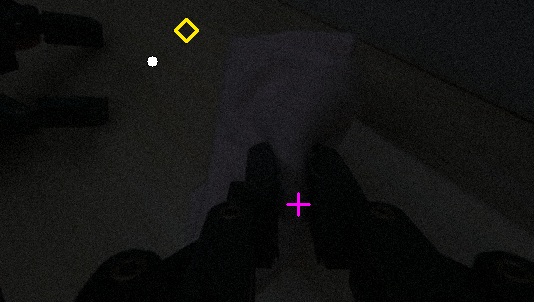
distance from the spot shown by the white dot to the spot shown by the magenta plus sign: 18.5 cm
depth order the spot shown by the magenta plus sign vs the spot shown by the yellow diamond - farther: the spot shown by the yellow diamond
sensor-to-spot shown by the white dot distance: 22.1 cm
